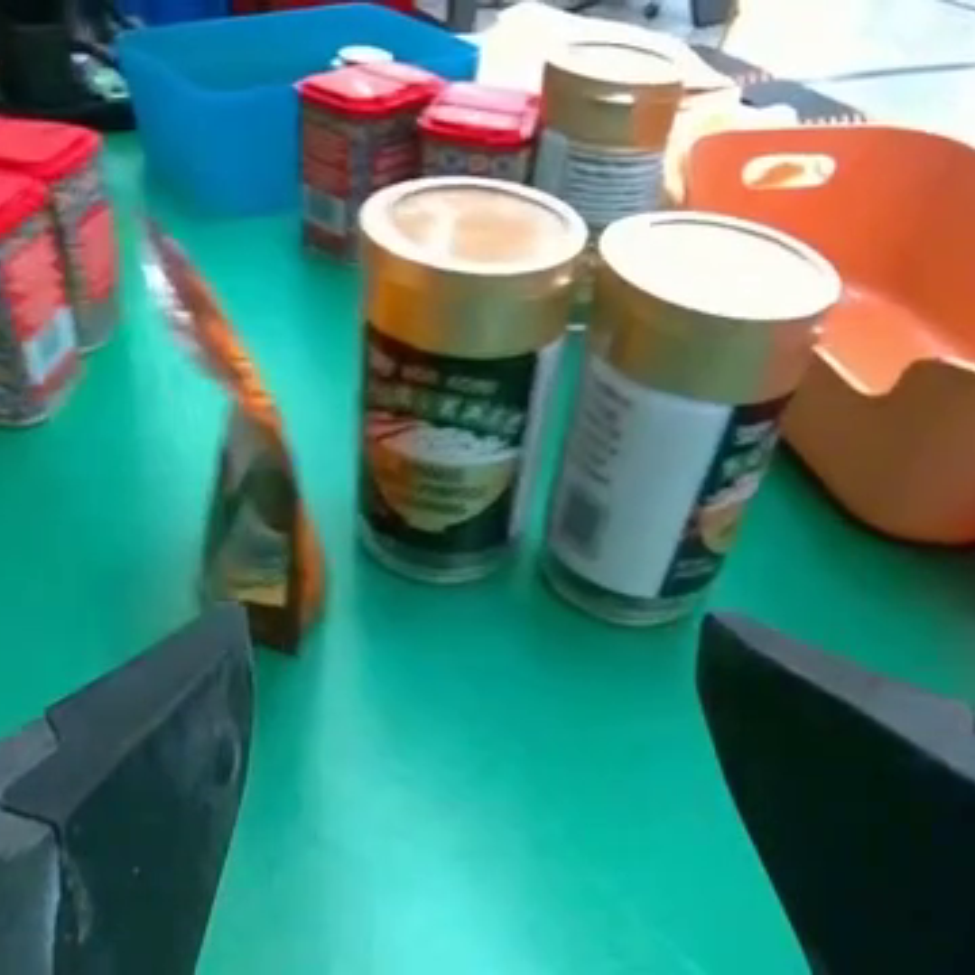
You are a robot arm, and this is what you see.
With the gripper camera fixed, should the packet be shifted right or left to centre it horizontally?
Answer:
Right.
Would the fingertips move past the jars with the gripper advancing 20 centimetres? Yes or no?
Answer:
Yes.
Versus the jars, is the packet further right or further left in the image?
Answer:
Left.
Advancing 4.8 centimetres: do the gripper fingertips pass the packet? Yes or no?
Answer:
No.
